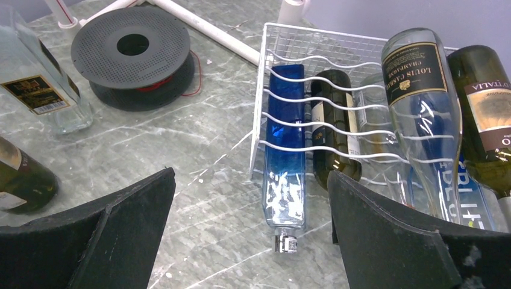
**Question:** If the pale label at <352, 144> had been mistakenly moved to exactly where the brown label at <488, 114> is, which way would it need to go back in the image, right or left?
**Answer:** left

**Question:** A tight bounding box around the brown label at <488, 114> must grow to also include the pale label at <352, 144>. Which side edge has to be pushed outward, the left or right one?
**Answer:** left

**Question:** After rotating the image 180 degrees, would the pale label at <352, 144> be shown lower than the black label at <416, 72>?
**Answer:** no

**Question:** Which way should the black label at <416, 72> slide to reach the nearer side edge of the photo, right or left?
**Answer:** right

